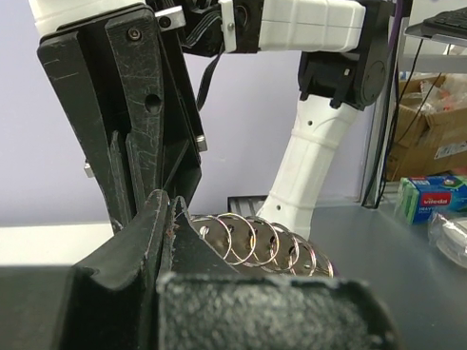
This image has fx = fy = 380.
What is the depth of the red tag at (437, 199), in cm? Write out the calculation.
Real size ~ 5.5 cm
Edges: (420, 199), (451, 199)
Size in the image = 451 - 420 = 31 px
Distance from the camera = focal length * real size / size in the image = 380 * 5.5 / 31 = 67.4 cm
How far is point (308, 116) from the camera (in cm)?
48.4
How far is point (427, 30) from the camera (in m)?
0.534
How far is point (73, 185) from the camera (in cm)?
85.1
